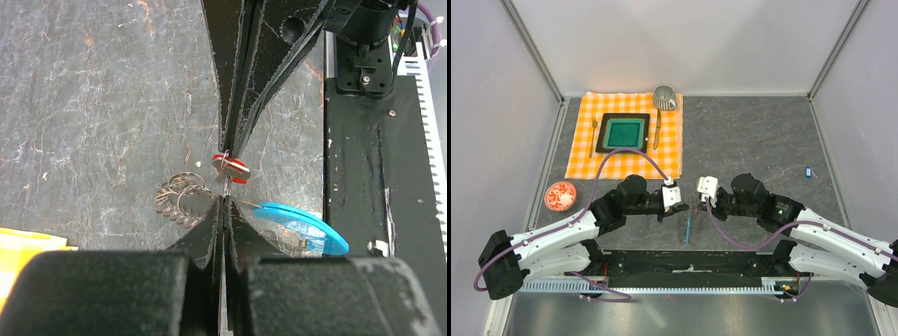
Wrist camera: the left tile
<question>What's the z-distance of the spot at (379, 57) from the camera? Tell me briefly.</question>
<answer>In this image, the depth of the spot at (379, 57) is roughly 36.0 centimeters.</answer>
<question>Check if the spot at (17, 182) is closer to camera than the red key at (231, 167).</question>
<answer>No.</answer>
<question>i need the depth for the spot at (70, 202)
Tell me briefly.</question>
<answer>The range from the camera to the spot at (70, 202) is 33.5 centimeters.</answer>
